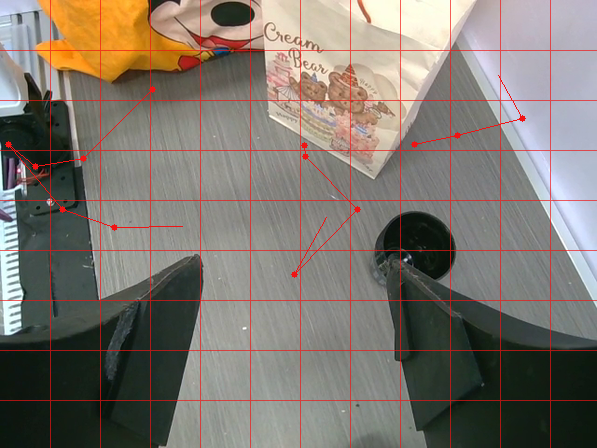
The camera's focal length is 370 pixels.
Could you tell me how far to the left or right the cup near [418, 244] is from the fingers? Right 16.1 centimetres
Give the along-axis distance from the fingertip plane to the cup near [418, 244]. 21.2 centimetres
